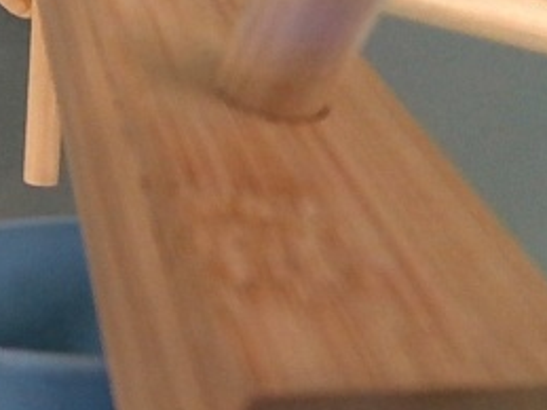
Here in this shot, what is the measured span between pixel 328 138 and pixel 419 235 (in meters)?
0.013

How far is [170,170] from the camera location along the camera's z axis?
0.062 m

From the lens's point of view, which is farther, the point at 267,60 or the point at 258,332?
the point at 267,60

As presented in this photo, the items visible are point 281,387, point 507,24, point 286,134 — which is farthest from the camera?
point 507,24

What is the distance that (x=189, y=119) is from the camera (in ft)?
0.225

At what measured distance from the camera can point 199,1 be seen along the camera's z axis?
8.6 cm

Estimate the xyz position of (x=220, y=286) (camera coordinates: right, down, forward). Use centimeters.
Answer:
(-0.3, 0.5, 5.2)

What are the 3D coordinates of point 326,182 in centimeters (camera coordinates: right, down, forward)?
(0.4, -0.2, 6.5)

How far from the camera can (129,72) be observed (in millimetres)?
73

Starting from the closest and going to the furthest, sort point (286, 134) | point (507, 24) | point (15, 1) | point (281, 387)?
1. point (281, 387)
2. point (286, 134)
3. point (507, 24)
4. point (15, 1)

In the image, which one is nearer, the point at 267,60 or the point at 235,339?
the point at 235,339

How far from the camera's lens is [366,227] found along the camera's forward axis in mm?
62

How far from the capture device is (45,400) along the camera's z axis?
7.9 centimetres

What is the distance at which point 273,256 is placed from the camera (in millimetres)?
56

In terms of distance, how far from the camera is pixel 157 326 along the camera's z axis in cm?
5.8

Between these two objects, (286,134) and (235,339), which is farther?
(286,134)

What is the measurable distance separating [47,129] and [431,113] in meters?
0.278

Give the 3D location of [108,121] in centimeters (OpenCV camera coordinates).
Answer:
(-1.4, -0.7, 7.0)

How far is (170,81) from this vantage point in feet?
0.238

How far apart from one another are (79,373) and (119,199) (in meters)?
0.022

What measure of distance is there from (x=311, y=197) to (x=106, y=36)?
0.028 m

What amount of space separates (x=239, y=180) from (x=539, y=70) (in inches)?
17.44

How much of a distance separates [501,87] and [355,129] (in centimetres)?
42.1
